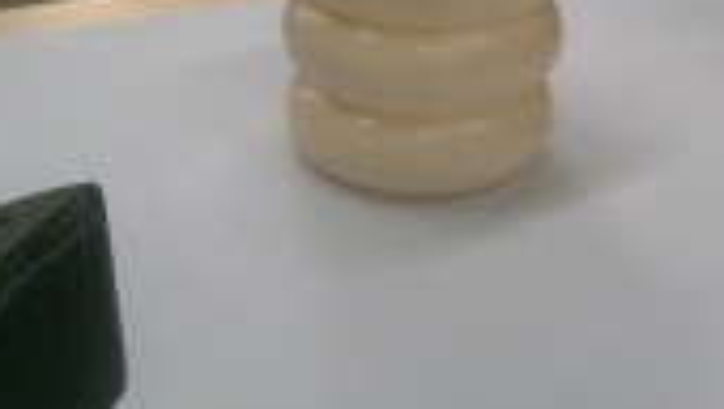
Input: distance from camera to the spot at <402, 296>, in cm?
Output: 28.8 cm
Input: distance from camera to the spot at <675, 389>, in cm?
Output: 25.1 cm
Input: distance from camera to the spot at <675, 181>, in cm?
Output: 34.3 cm
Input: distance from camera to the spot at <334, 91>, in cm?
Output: 31.8 cm
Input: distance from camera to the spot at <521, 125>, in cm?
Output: 32.7 cm
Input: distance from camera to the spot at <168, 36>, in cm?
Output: 46.0 cm
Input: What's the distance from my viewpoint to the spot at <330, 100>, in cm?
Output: 32.7 cm
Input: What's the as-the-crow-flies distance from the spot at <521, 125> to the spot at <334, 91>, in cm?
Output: 6.8 cm
